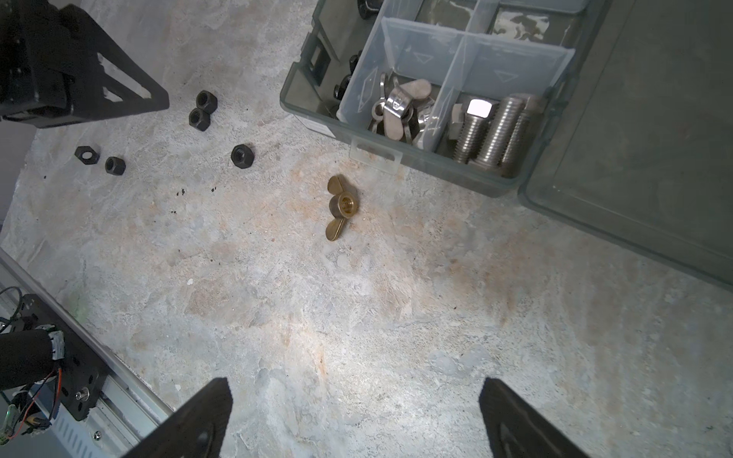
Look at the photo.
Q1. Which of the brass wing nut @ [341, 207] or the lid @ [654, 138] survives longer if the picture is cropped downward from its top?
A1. The brass wing nut

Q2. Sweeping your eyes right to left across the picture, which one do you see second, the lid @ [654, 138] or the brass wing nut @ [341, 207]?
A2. The brass wing nut

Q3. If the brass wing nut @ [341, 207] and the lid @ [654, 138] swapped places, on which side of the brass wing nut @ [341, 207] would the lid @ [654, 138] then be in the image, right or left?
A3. Left

